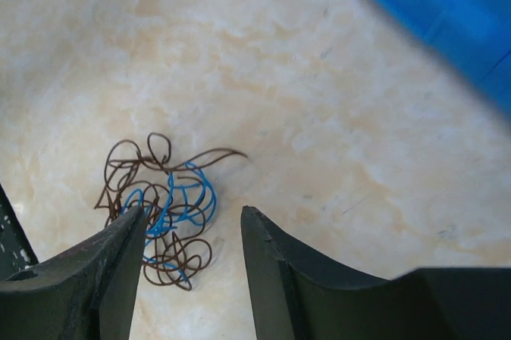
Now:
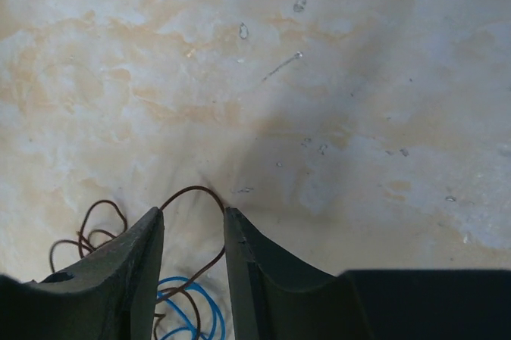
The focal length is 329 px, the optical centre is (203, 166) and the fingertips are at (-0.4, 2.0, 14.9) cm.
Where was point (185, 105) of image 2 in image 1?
[246, 81]
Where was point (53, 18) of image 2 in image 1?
[185, 17]
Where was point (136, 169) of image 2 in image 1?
[197, 108]
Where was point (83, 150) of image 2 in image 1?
[164, 89]
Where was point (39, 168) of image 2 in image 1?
[121, 93]
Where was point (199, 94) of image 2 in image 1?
[257, 79]
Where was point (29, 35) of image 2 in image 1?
[164, 20]
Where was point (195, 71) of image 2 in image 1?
[259, 67]
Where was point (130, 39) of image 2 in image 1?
[228, 41]
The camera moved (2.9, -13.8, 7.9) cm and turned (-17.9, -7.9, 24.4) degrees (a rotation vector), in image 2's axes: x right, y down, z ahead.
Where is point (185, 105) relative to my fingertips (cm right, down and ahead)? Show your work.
In image 1: (246, 81)
Lens distortion: small
Without the rotation = (246, 81) rotated by (17.9, 7.9, -24.4) degrees = (232, -66)
Disparity in y = -66 - 105 = -171 px
Pixels from centre = -66 - 166 = -232 px
Depth = (focal length · move down - pixels from centre · move ahead) / disparity = (329 · (-13.8) - (-232) · 7.9) / (-171) = (-4540.2 - (-1832.8)) / (-171) = -2707.4 / (-171) = 15.8 cm
Right of the camera = (x - centre x) · depth / focal length = (185 - 203) · 15.8 / 329 = -0.9 cm
Down from the camera = (y - centre y) · depth / focal length = (105 - 166) · 15.8 / 329 = -2.9 cm
From the fingertips = (right, down, depth) - fingertips = (-0.9, -2.9, 15.8) - (-0.4, 2.0, 14.9) = (-0.5, -4.9, 0.9) cm
Would the fingertips close on that exact spot? no
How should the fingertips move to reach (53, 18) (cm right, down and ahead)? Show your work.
In image 1: (185, 17)
Lens distortion: small
Without the rotation = (185, 17) rotated by (17.9, 7.9, -24.4) degrees = (133, -109)
Disparity in y = -109 - 18 = -127 px
Pixels from centre = -109 - 166 = -275 px
Depth = (focal length · move down - pixels from centre · move ahead) / disparity = (329 · (-13.8) - (-275) · 7.9) / (-127) = (-4540.2 - (-2172.5)) / (-127) = -2367.7 / (-127) = 18.6 cm
Right of the camera = (x - centre x) · depth / focal length = (53 - 203) · 18.6 / 329 = -8.5 cm
Down from the camera = (y - centre y) · depth / focal length = (18 - 166) · 18.6 / 329 = -8.4 cm
From the fingertips = (right, down, depth) - fingertips = (-8.5, -8.4, 18.6) - (-0.4, 2.0, 14.9) = (-8.1, -10.4, 3.7) cm
Would the fingertips close on that exact spot? no
